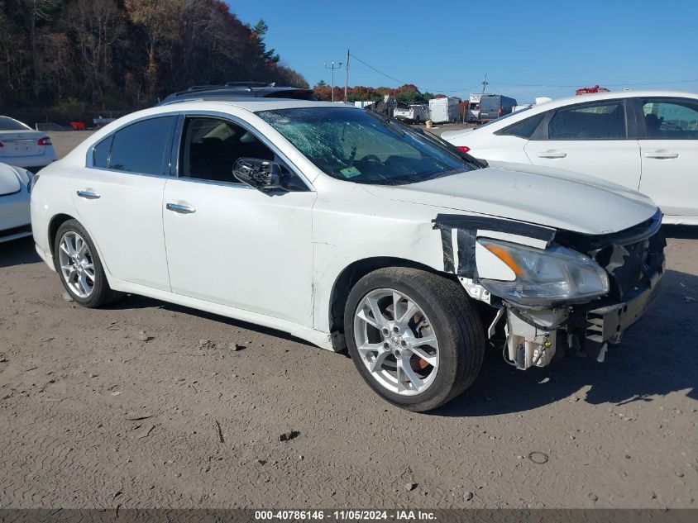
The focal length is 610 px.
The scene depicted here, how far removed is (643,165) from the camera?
256 inches

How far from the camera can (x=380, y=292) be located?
336cm

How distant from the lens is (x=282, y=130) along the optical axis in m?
3.97

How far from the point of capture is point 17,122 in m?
13.0

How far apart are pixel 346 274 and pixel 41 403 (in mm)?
1976

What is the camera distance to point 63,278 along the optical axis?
17.5 feet

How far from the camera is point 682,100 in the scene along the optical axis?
6466 millimetres

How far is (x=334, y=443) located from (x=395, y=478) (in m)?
0.43

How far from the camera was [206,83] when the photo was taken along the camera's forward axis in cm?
7026

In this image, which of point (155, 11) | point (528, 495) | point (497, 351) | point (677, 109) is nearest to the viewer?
point (528, 495)

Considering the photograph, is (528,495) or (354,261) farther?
(354,261)

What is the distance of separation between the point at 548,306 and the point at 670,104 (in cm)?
483

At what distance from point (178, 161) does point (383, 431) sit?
7.93 feet

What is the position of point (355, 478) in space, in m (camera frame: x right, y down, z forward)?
(0.03, 1.01, 2.85)

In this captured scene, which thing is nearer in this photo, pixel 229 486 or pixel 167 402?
pixel 229 486

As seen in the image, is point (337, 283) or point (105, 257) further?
point (105, 257)

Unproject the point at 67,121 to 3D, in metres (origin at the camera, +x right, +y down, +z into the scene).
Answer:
(-23.76, -11.79, 51.83)

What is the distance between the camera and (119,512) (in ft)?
8.76

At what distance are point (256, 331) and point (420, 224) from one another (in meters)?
1.93

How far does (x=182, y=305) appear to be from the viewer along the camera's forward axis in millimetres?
4466

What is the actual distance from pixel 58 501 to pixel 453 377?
1934mm

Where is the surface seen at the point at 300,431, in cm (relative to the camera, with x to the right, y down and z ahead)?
(-26, 91, 327)

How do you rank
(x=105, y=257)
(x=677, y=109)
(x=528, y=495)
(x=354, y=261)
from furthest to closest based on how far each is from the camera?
(x=677, y=109)
(x=105, y=257)
(x=354, y=261)
(x=528, y=495)
